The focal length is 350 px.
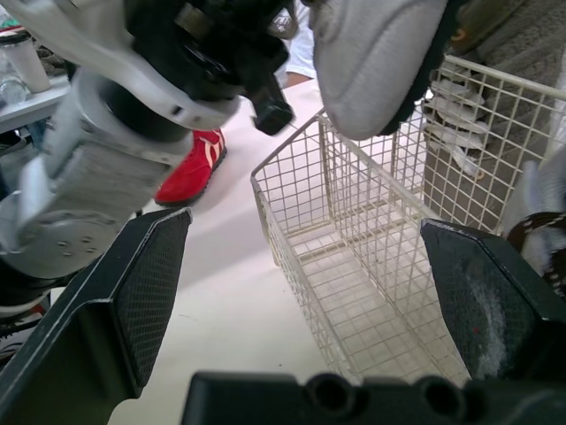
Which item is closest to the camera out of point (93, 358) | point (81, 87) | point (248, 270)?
point (93, 358)

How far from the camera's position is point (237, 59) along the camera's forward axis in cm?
12.8

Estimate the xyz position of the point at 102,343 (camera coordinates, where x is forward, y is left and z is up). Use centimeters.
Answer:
(6.2, 3.2, -2.4)

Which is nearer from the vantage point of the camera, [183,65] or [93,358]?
[93,358]

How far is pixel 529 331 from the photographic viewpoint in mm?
60

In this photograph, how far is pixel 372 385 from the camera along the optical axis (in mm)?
51

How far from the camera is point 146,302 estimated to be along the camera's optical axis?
71 mm

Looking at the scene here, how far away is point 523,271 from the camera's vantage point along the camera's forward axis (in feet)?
0.222

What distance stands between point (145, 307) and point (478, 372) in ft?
0.232

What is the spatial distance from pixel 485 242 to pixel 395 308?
0.701ft

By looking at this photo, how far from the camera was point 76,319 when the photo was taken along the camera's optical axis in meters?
0.058

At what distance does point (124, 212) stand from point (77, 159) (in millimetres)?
40

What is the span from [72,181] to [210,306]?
0.590 feet

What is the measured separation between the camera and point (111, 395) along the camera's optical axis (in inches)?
2.58

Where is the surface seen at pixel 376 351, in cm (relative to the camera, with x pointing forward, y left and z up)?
(24.7, -6.9, -10.2)

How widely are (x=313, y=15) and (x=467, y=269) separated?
89 millimetres

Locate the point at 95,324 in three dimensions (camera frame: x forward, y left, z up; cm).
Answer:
(6.0, 3.2, -2.0)

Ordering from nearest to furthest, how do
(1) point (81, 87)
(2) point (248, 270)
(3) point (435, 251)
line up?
(3) point (435, 251), (1) point (81, 87), (2) point (248, 270)

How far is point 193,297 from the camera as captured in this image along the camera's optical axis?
316 mm

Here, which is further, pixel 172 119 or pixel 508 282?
pixel 172 119

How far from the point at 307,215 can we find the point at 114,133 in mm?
250

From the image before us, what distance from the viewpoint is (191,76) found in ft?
0.415

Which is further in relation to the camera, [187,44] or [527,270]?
[187,44]
